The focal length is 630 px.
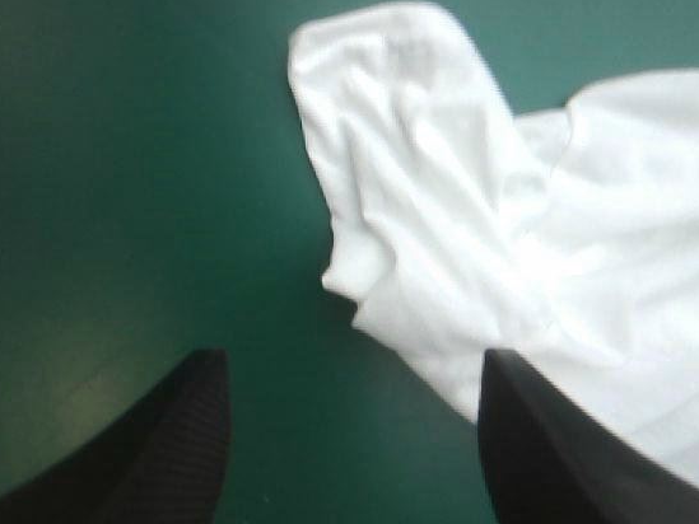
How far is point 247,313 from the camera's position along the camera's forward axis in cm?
27.2

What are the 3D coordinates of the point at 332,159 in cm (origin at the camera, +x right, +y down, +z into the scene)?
(-0.7, -4.4, 26.7)

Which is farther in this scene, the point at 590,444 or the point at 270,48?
the point at 270,48

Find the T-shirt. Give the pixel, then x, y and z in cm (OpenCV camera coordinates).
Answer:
[563, 234], at (9.2, -1.2, 27.0)

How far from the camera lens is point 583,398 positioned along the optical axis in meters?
0.271

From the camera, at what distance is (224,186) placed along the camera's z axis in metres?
0.270

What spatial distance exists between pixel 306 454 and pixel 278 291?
71mm

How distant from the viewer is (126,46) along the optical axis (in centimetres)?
26.8

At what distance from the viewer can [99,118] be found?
10.58 inches

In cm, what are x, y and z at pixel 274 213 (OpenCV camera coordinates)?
(-3.2, -2.1, 27.0)

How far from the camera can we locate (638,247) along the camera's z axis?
0.270 meters

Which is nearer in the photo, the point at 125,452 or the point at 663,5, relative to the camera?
the point at 125,452

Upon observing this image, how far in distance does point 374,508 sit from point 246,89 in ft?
0.616

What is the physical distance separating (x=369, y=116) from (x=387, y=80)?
17 mm

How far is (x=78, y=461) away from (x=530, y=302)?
216 mm

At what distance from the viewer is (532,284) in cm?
26.8

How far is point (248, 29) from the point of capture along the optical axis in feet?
0.878
